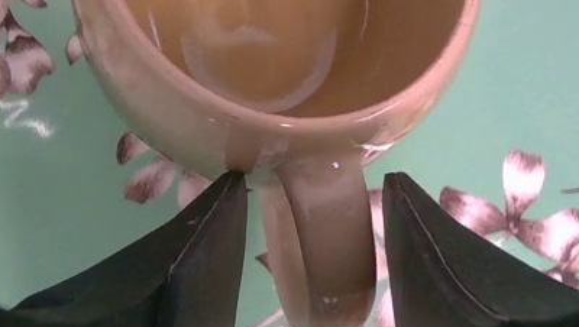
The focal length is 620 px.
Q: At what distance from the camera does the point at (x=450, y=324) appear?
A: I'd estimate 7.3 cm.
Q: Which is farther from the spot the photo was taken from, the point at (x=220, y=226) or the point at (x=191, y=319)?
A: The point at (x=220, y=226) is further away.
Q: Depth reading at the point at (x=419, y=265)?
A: About 9.4 cm.
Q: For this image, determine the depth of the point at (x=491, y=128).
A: Roughly 22.6 cm.
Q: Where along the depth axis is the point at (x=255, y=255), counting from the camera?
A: About 20.9 cm.
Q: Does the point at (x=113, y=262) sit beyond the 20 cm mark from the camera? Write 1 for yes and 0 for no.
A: 0
